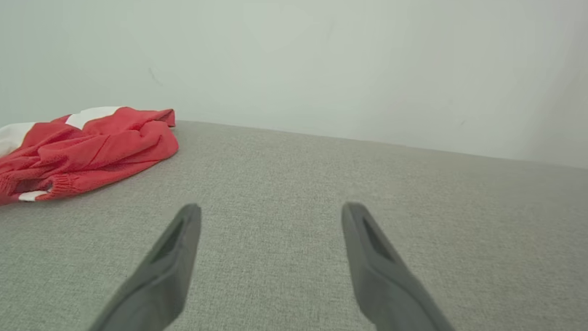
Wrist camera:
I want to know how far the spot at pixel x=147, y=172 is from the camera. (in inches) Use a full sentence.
From where the picture was taken, the spot at pixel x=147, y=172 is about 13.8 in away.
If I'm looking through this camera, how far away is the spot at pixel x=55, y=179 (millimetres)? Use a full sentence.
Along the camera's viewing axis, the spot at pixel x=55, y=179 is 290 mm out.
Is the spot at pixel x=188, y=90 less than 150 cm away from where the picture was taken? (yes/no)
yes
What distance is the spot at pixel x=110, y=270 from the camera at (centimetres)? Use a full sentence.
The distance between the lens and the spot at pixel x=110, y=270 is 23.1 cm.
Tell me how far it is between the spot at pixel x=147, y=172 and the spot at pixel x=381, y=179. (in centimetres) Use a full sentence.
distance from the spot at pixel x=147, y=172 to the spot at pixel x=381, y=179 is roughly 24.7 cm
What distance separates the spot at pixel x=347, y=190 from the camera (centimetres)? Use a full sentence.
The camera sees the spot at pixel x=347, y=190 at a depth of 34.9 cm.
